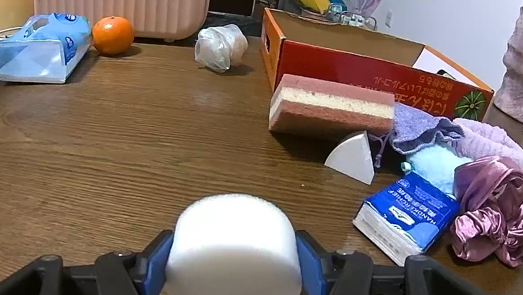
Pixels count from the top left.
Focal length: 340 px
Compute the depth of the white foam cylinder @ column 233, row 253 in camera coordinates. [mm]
Roughly 119 millimetres.
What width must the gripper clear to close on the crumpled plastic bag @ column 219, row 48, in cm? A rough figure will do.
Roughly 7 centimetres.
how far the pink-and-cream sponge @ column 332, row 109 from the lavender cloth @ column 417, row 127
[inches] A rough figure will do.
Roughly 3 inches.
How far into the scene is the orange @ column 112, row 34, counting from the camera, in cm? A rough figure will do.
Roughly 43 centimetres.
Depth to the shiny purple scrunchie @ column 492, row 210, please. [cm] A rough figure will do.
Roughly 19 centimetres.
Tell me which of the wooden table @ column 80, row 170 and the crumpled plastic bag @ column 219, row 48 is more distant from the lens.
The crumpled plastic bag.
